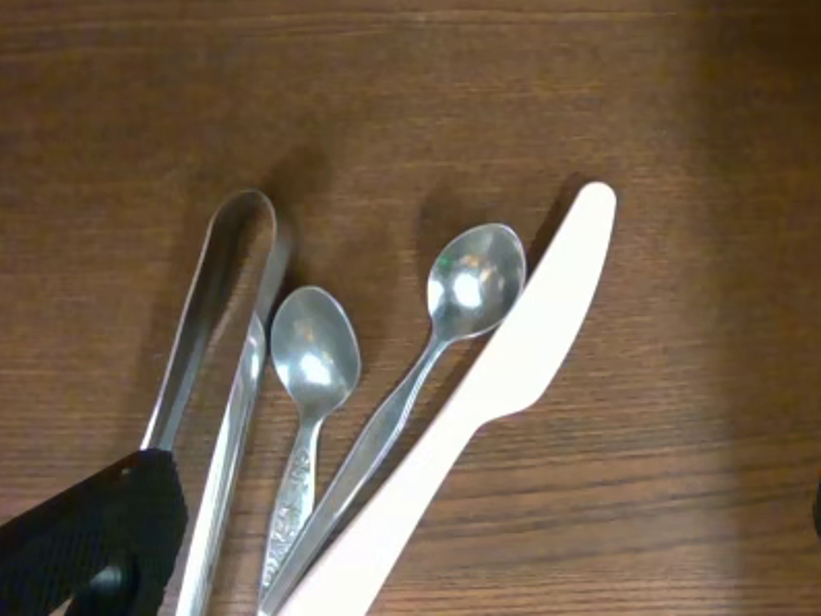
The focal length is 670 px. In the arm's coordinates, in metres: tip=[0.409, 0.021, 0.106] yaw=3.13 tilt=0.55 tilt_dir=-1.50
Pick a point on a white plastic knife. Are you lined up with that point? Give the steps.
White plastic knife: at (513, 358)
Where the gripper would land: (517, 390)
Offset right in the picture ≈ -0.001 m
Offset up in the picture ≈ 0.010 m
Picture right, in the arm's axes = (cos(yaw), sin(yaw)) = (cos(3.13), sin(3.13)) = (-1.000, 0.012)
Picture up, in the arm's axes = (-sin(yaw), cos(yaw)) = (-0.012, -1.000)
Move = offset right × picture right + offset up × picture up = -0.001 × (-1.000, 0.012) + 0.010 × (-0.012, -1.000) = (0.001, -0.010) m
New position = tip + move = (0.409, 0.021) + (0.001, -0.010) = (0.410, 0.011) m
Distance to move = √(0.001² + (-0.010)²) = 0.010 m
Lined up (within 0.02 m)? 0.010 < 0.02, so yes
